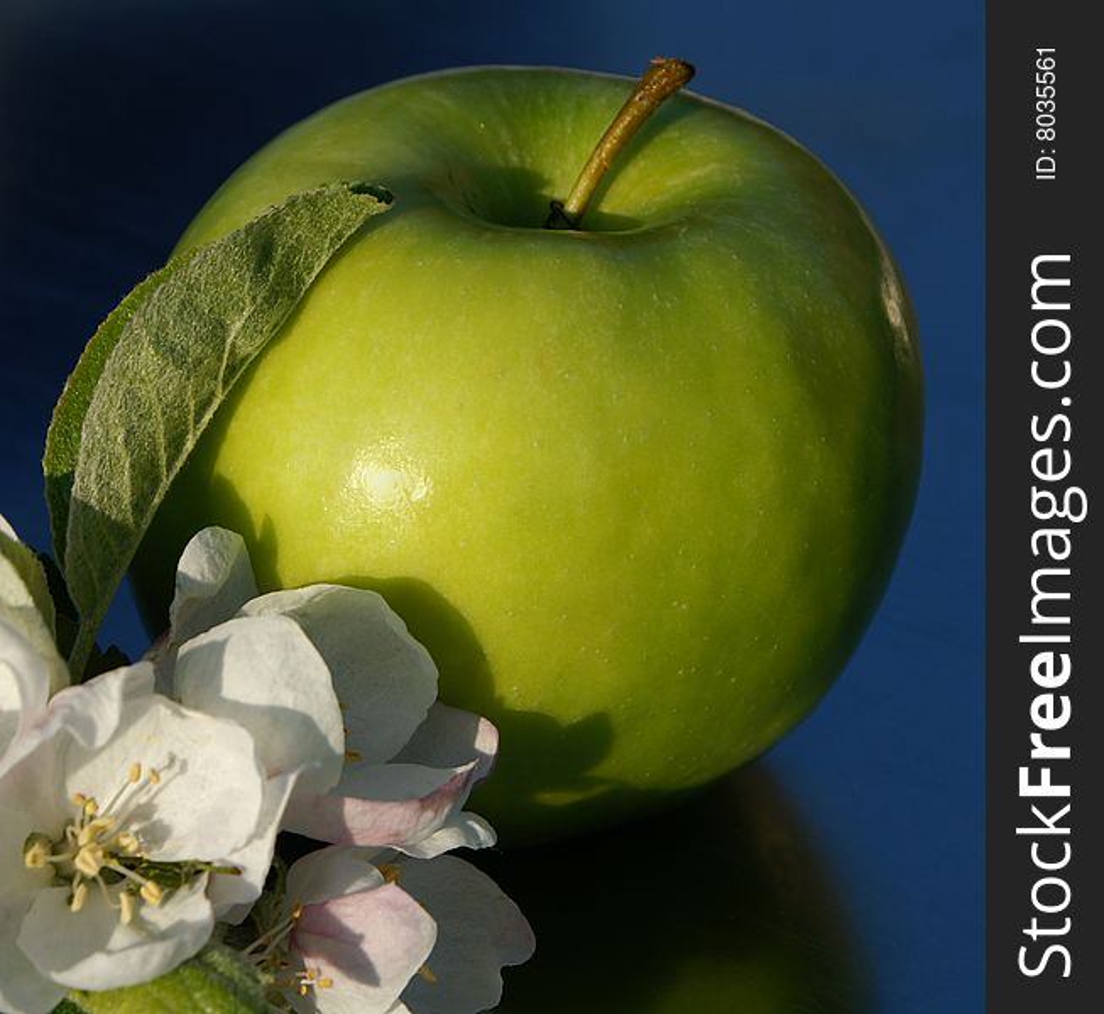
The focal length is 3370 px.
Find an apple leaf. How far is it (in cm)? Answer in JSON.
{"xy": [174, 381], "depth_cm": 31.0}
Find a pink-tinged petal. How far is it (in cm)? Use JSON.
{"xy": [384, 806], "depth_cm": 29.3}
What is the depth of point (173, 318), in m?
0.31
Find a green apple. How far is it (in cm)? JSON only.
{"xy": [580, 426], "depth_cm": 31.2}
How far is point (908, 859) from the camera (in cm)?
36.2
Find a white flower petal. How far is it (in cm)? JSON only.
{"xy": [185, 783], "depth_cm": 28.4}
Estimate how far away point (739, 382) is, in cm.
31.9
